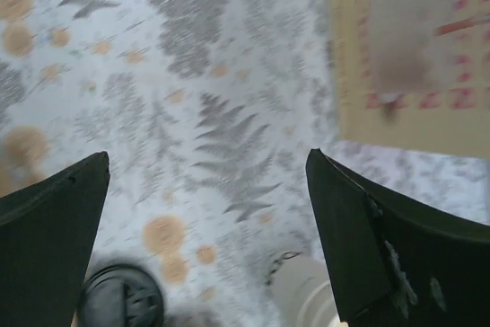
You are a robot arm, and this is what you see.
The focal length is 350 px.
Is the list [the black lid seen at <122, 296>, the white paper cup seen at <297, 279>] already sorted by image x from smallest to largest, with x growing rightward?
yes

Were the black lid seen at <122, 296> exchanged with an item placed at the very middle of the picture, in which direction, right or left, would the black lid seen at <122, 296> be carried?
right

